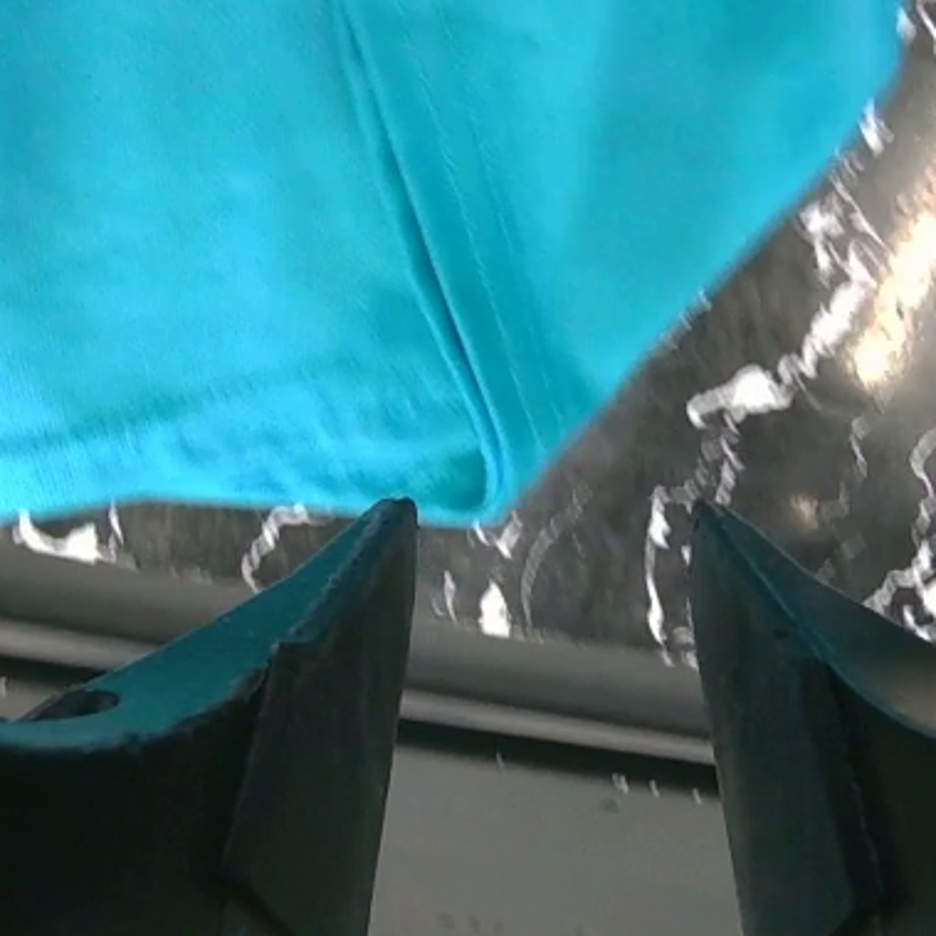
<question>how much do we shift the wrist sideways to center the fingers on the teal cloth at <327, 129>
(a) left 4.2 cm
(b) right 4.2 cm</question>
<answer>a</answer>
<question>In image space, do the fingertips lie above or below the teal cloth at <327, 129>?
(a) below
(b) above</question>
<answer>a</answer>
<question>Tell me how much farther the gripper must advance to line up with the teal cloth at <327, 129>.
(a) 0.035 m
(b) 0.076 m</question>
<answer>b</answer>
